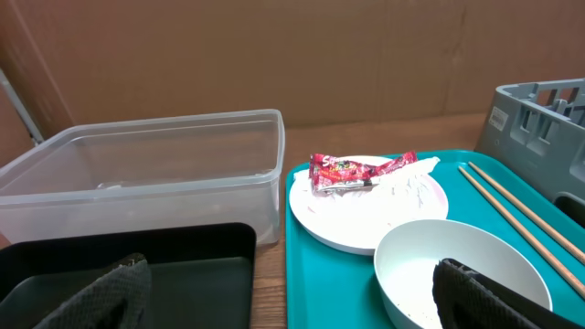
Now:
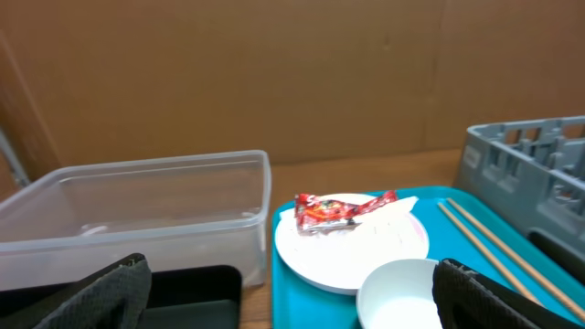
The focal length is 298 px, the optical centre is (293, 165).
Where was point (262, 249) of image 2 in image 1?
[276, 208]
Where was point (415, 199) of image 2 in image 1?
[436, 160]
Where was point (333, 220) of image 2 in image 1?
[349, 181]
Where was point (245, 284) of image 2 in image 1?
[259, 242]
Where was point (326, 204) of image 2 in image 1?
[342, 165]
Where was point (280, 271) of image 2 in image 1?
[293, 231]
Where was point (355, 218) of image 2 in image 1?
[372, 179]
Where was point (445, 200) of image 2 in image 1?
[467, 164]
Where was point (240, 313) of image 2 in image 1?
[254, 271]
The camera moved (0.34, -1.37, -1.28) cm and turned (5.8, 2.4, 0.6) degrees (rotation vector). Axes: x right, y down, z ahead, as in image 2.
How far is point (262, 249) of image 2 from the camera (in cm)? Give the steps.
In image 1: (276, 208)
Lens distortion: small
With the camera's turn undone = (276, 208) rotated by (-5.8, -2.4, -0.6) degrees = (264, 240)
Shift in y = 240 - 249 = -9 px, too small to triangulate
Estimated depth: about 31.5 cm
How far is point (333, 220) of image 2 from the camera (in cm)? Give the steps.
In image 1: (349, 181)
Lens distortion: small
With the camera's turn undone = (349, 181) rotated by (-5.8, -2.4, -0.6) degrees = (337, 211)
Shift in y = 211 - 220 = -9 px, too small to triangulate
Estimated depth: about 35.8 cm
